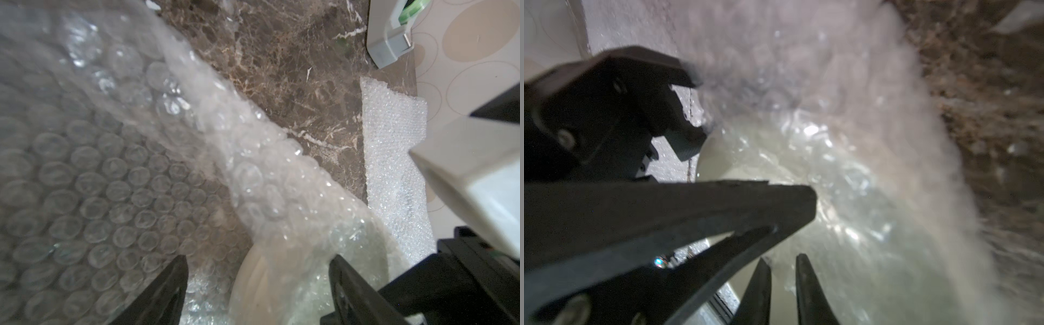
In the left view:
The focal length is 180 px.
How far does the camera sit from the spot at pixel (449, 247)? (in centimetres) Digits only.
9.8
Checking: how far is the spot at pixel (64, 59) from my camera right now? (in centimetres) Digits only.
7.9
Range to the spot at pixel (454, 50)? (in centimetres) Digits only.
41.0
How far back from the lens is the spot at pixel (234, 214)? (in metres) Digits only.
0.128
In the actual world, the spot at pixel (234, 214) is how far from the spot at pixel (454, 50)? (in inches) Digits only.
23.9
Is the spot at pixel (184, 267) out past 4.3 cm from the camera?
yes
